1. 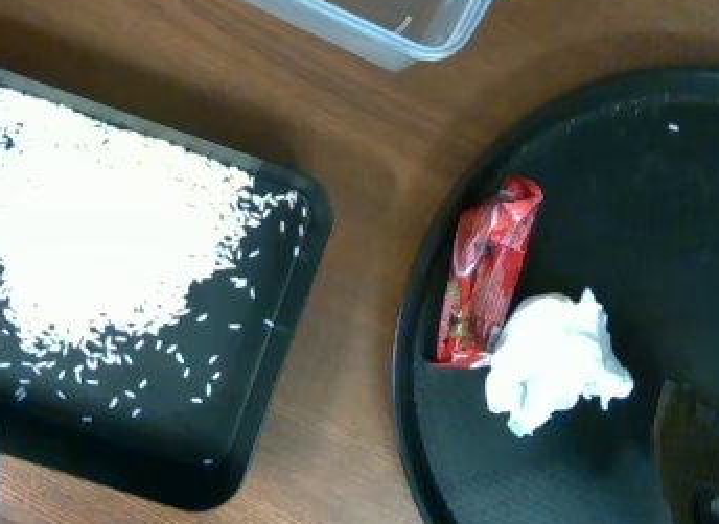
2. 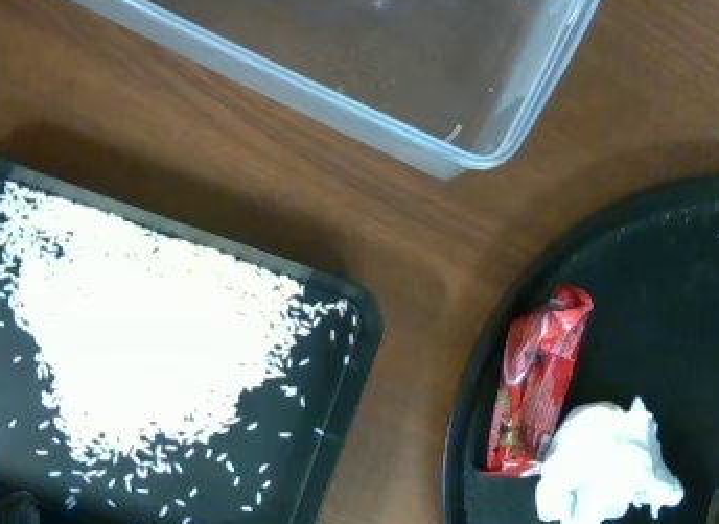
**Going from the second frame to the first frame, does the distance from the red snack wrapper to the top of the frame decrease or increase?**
decrease

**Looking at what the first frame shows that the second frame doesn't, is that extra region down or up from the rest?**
down

